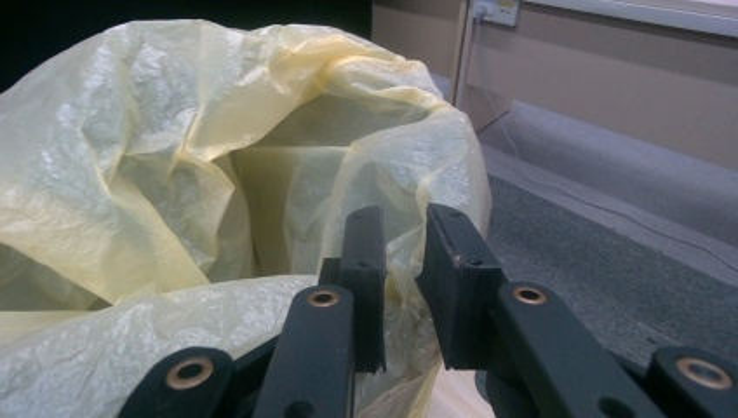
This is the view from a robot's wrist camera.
As far as I can tell, the spot at pixel [174, 122] is 0.18 m from the camera.
The photo places the spot at pixel [606, 119] at a depth of 1.32 m.
The z-distance from the camera to the spot at pixel [655, 300] is 1.17 m.
How much farther the spot at pixel [86, 272] is than the spot at pixel [47, 354] from the camera: 0.06 m.
Between the spot at pixel [608, 337] and the spot at pixel [441, 208], the nearer to the camera turns out to be the spot at pixel [441, 208].
Going straight from the spot at pixel [655, 300] to the spot at pixel [174, 122] covers 1.43 m.
The spot at pixel [608, 337] lies at a distance from the spot at pixel [441, 208] of about 1.23 m.
